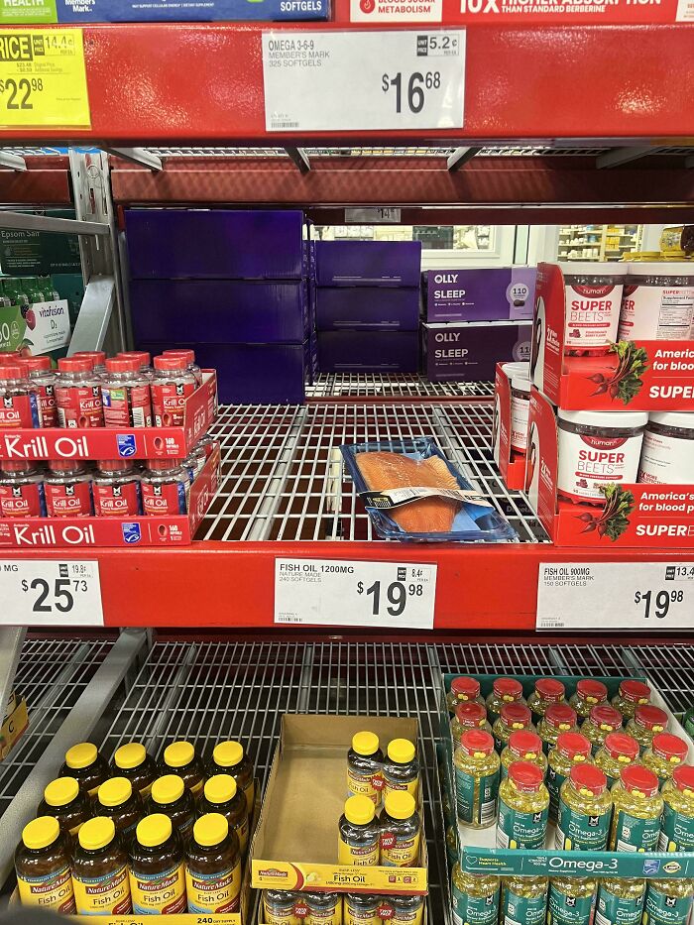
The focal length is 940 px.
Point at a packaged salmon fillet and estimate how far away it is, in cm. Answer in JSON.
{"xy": [421, 495], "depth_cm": 110.6}
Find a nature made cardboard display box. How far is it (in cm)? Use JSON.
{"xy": [321, 809], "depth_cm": 135.0}
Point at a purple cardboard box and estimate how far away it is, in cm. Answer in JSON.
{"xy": [214, 243], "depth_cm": 153.9}
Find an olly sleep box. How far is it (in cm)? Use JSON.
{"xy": [480, 294], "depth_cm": 187.5}
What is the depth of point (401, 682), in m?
1.644
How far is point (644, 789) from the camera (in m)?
1.154
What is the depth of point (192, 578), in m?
1.061
